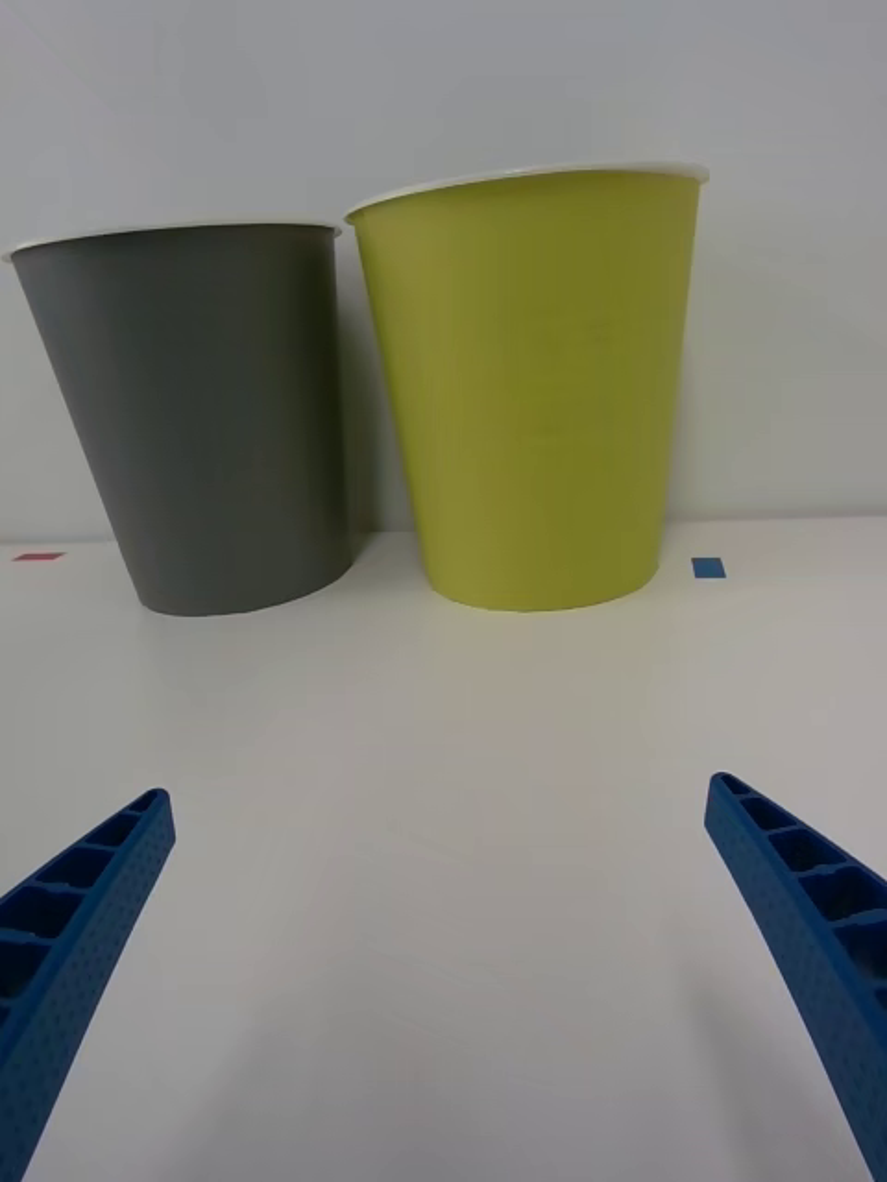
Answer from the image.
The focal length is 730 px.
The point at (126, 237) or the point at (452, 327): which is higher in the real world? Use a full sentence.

The one that's higher is the point at (126, 237).

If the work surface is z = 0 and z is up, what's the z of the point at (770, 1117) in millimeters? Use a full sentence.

Measured up from the work surface, the point at (770, 1117) is at 0 mm.

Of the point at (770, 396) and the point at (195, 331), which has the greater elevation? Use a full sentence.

Of the point at (770, 396) and the point at (195, 331), the point at (195, 331) is higher.

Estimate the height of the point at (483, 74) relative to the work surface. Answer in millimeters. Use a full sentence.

Relative to the work surface, the height of the point at (483, 74) is 314 mm.

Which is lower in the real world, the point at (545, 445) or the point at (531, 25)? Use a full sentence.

The one that's lower is the point at (545, 445).

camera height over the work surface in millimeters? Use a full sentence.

The lens's height over the work surface is 178 mm.

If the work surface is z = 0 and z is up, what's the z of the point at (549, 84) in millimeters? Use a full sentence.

Measured up from the work surface, the point at (549, 84) is at 303 mm.

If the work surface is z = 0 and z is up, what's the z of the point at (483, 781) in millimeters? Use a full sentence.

Measured up from the work surface, the point at (483, 781) is at 0 mm.

